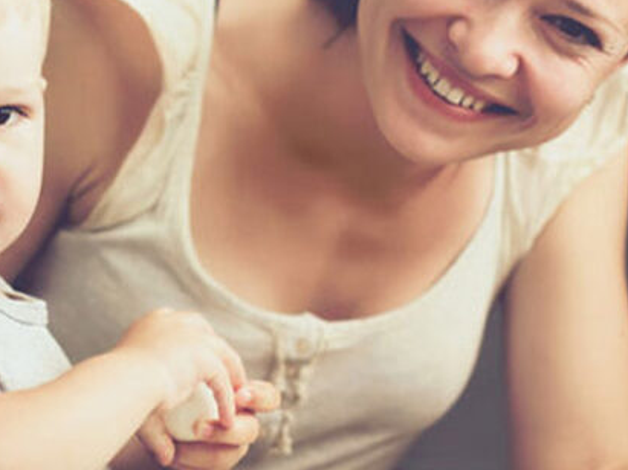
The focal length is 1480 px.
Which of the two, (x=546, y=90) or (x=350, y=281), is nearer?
(x=546, y=90)

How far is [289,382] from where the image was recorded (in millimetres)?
1095

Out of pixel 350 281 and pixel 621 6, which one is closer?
pixel 621 6

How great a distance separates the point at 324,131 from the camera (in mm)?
1148

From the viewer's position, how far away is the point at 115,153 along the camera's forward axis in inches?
42.7

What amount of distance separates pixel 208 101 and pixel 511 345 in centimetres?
32

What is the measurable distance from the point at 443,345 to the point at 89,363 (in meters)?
0.47

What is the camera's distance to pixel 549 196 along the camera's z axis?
119 cm

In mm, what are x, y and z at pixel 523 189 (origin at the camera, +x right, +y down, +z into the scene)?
(163, -36, 1180)

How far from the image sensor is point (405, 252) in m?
1.15

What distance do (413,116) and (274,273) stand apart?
23 centimetres

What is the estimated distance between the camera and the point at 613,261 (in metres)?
1.21

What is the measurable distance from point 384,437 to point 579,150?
28 centimetres

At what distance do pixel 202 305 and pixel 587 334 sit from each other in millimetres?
306

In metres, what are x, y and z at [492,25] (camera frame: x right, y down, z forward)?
(0.11, -0.13, 0.90)

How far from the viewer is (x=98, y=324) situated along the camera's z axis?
3.58ft

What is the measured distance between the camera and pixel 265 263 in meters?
1.13

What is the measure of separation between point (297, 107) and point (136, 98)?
134 millimetres

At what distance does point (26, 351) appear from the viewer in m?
0.78

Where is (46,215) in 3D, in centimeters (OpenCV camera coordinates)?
(-20, -1, 107)
